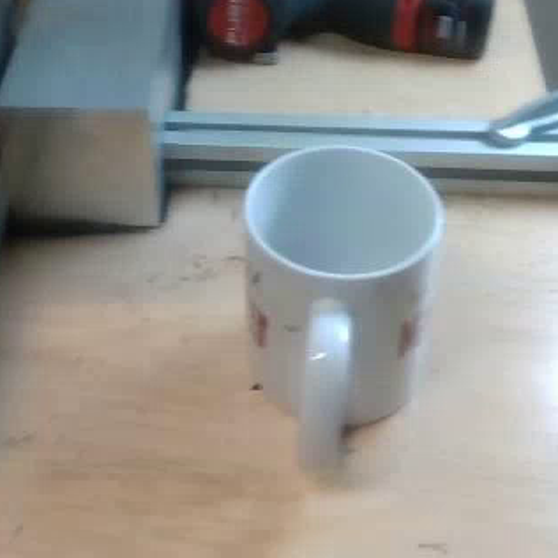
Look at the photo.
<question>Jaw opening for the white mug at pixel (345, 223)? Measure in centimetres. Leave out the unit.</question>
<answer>7.5</answer>
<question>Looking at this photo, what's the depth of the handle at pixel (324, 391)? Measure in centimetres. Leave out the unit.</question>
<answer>40.5</answer>
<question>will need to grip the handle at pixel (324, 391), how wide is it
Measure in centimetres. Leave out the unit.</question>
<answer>1.7</answer>
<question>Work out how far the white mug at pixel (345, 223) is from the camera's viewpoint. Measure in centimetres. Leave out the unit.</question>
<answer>49.1</answer>
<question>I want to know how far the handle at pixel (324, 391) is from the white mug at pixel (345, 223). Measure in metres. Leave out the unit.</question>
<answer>0.105</answer>
